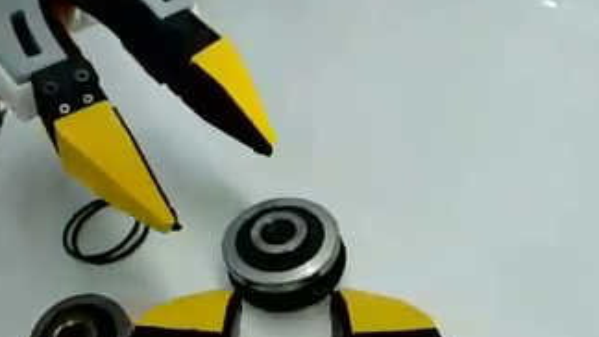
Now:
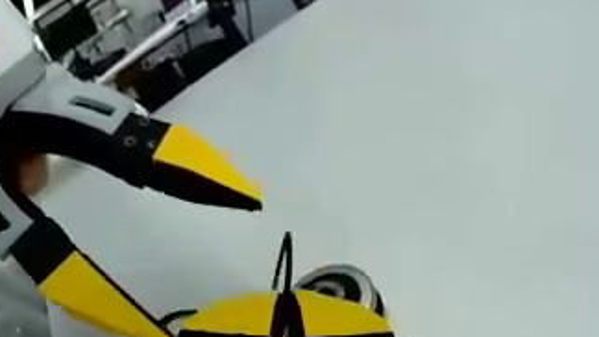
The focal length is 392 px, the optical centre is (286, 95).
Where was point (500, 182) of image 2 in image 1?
[496, 188]
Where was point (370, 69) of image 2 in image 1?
[400, 32]
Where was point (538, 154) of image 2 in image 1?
[543, 177]
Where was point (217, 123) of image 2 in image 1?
[230, 28]
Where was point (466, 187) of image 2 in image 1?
[461, 179]
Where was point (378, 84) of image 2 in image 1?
[403, 47]
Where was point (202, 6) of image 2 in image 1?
out of view
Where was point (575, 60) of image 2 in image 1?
out of view
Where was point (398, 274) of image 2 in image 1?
[363, 239]
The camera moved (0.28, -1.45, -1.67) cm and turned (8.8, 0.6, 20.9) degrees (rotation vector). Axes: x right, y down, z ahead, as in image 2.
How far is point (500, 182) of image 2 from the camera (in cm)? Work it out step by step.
Same point in image 1: (496, 188)
Lens distortion: too large to triangulate
Depth by eye ≈ 17.5 cm
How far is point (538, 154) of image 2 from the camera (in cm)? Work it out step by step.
Same point in image 1: (543, 177)
Lens distortion: too large to triangulate
Depth by eye ≈ 17.5 cm
